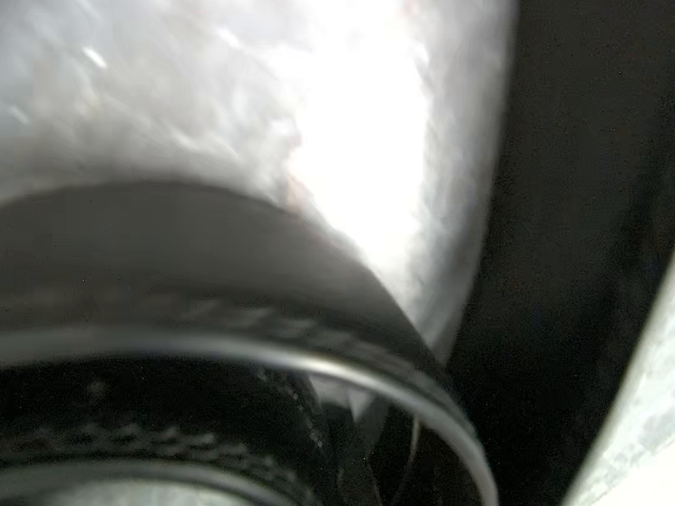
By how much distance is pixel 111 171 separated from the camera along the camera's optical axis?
0.059 metres

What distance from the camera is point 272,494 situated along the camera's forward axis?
0.202 feet

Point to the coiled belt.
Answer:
(121, 286)

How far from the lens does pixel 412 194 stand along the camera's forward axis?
0.242 ft

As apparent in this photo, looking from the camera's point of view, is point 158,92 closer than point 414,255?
Yes

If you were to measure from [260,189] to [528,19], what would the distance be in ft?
0.165

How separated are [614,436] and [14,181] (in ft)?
0.527

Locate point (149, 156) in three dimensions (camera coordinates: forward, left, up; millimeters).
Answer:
(59, 28, 13)

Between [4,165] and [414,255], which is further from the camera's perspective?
[414,255]

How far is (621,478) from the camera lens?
142mm

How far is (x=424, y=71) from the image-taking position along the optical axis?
0.212 feet

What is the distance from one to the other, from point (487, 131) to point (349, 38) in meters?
0.030

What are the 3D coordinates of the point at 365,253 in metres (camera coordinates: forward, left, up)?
(0.077, -0.005, 0.000)

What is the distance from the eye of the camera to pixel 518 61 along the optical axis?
69mm

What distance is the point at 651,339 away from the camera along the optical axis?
0.368 ft

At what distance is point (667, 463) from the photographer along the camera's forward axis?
0.479ft

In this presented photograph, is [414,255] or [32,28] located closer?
[32,28]
